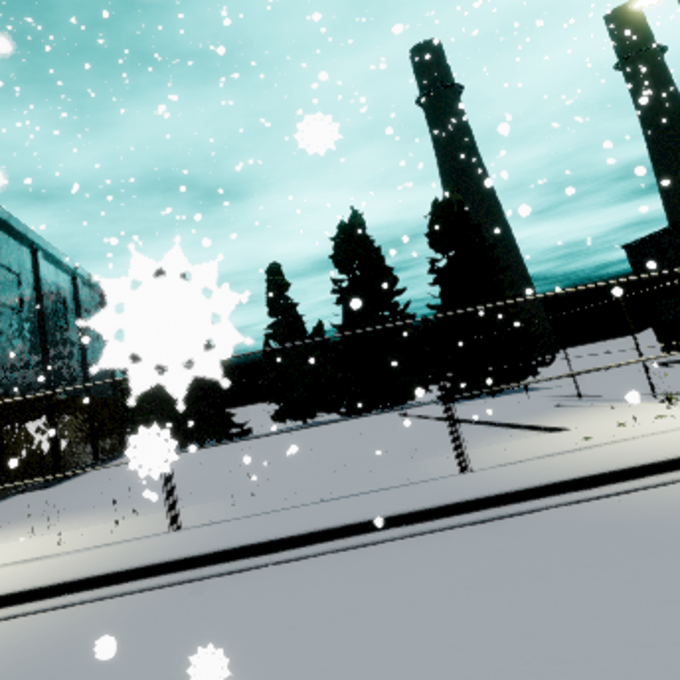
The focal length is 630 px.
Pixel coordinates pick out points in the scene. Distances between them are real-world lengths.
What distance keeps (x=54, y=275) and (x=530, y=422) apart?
1514 inches

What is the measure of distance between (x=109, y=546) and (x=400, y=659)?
7.68 meters

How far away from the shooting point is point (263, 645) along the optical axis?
676cm

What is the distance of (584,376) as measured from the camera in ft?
150

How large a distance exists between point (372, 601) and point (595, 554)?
2.51 metres

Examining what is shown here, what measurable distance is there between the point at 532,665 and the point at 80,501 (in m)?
20.4

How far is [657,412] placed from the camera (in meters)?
16.9

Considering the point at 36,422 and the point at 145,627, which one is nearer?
the point at 145,627

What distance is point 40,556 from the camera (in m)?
12.1

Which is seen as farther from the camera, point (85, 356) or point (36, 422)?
point (85, 356)

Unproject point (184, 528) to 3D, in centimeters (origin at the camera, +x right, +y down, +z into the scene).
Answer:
(-302, 347, 1236)

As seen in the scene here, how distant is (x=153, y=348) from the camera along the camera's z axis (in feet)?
2.45

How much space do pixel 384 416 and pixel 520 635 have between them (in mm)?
32395

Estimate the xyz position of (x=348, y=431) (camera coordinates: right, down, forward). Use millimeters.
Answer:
(125, 4087, 31421)

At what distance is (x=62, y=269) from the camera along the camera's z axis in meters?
47.7

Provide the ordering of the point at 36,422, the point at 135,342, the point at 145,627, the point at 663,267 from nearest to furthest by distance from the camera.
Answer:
the point at 135,342
the point at 145,627
the point at 36,422
the point at 663,267

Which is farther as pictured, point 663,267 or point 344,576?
point 663,267

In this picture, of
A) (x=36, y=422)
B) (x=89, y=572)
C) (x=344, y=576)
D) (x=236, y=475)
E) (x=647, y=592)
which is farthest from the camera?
(x=36, y=422)

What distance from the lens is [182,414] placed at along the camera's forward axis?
48.4m

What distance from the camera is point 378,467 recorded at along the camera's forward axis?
17256 millimetres

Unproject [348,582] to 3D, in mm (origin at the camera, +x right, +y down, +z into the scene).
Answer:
(7, 2845, 8397)

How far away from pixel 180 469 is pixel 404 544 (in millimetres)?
20070

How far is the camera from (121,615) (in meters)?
8.51
